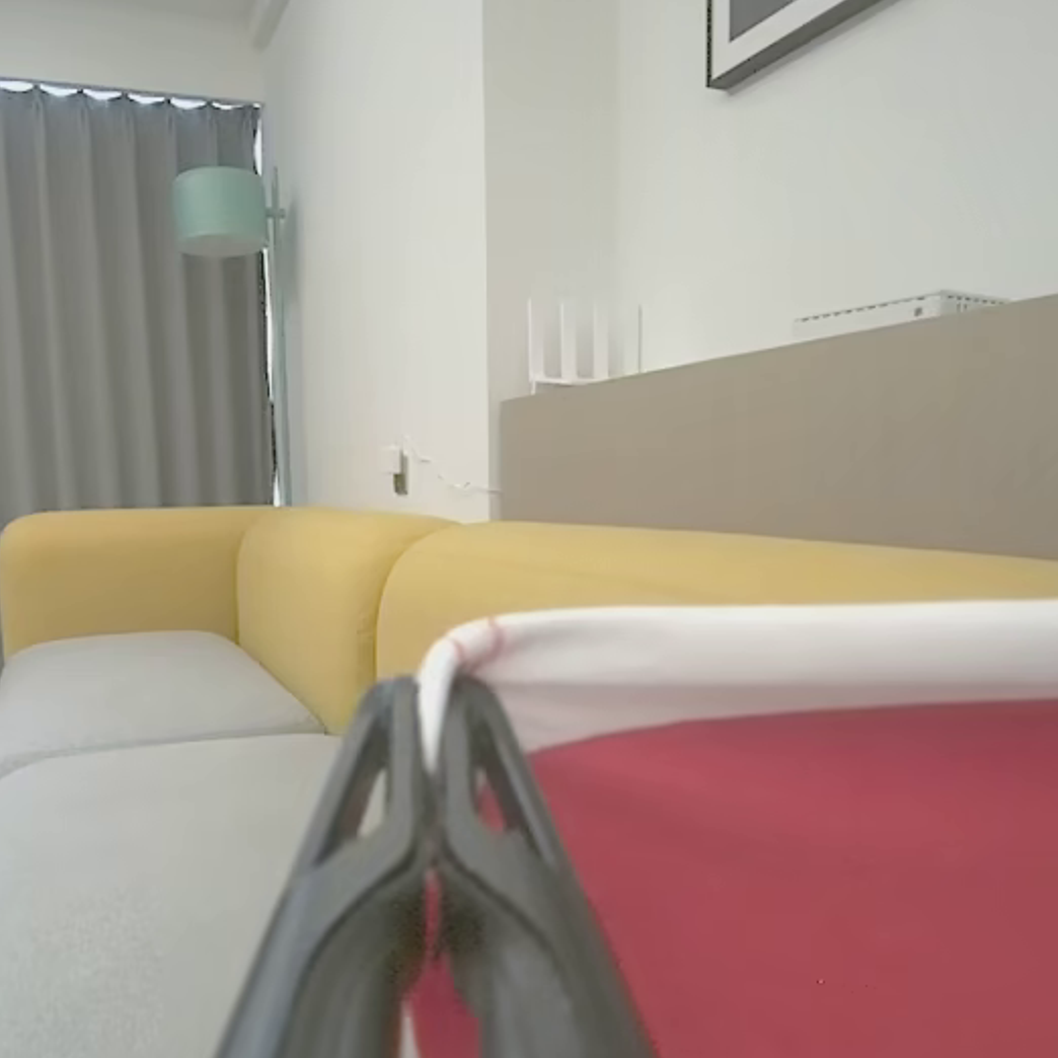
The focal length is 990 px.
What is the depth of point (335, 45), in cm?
262.7
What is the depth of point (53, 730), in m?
1.61
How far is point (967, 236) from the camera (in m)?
1.18
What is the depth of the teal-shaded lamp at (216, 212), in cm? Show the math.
Actual span ≈ 30.7 cm
Edges: (173, 212), (274, 212)
Span in the image = 274 − 173 = 101 px
Distance from the camera = focal length × actual span / span in the image = 990 × 30.7 / 101 = 300.9 cm
